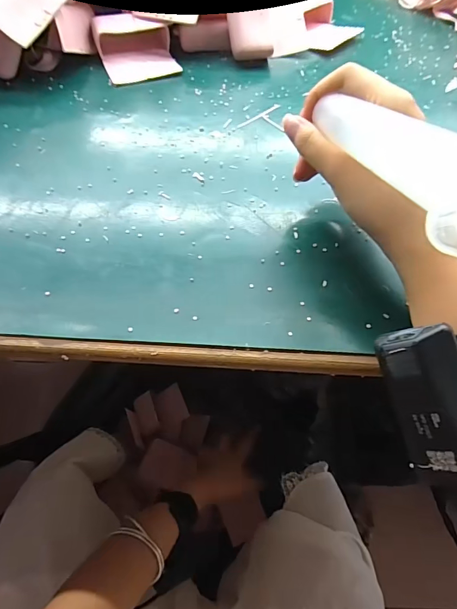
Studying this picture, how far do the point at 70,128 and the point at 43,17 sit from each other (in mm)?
100

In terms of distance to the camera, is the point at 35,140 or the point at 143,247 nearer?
the point at 143,247

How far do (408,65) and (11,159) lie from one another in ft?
1.32

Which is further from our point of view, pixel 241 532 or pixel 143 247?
pixel 241 532

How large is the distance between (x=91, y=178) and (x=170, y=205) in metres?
0.07

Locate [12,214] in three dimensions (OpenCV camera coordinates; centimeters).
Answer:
(-15.2, -6.3, 27.7)

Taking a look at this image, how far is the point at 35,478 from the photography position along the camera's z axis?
45.2 centimetres

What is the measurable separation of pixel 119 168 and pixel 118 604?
1.182ft

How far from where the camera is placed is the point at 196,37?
403mm

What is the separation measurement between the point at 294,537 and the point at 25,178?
42.2 cm

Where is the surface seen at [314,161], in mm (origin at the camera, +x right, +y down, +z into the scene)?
(51, -85, 232)

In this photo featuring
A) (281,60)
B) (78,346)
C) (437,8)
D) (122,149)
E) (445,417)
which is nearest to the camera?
(445,417)

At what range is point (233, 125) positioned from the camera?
348mm

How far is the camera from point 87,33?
0.38 metres

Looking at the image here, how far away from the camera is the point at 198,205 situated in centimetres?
29.1

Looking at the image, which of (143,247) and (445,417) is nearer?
(445,417)

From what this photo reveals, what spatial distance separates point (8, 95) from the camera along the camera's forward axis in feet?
1.17

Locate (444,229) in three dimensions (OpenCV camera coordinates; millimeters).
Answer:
(66, -23, 119)

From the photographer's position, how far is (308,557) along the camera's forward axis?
0.39 m

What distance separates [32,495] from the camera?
17.21 inches

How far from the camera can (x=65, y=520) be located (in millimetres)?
423

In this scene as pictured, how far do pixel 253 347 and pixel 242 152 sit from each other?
18.3 centimetres

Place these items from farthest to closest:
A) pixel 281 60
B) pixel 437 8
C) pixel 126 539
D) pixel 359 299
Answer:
pixel 437 8, pixel 281 60, pixel 126 539, pixel 359 299
